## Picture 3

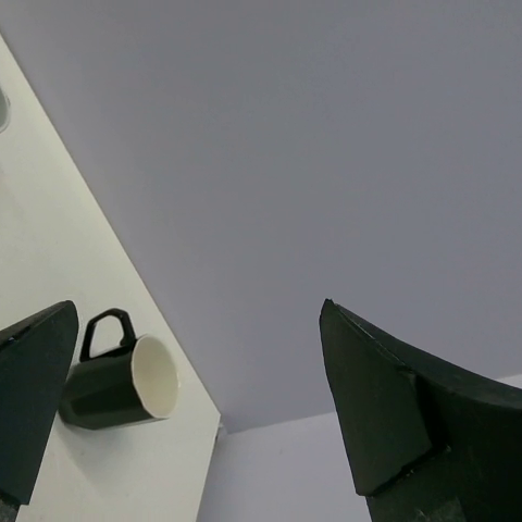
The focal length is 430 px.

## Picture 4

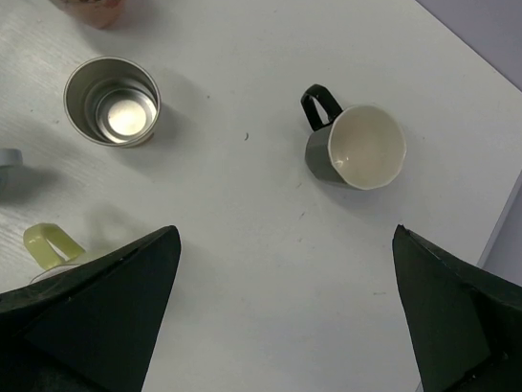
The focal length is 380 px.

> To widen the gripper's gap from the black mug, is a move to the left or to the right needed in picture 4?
left
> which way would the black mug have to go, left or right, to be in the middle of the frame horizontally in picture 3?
right
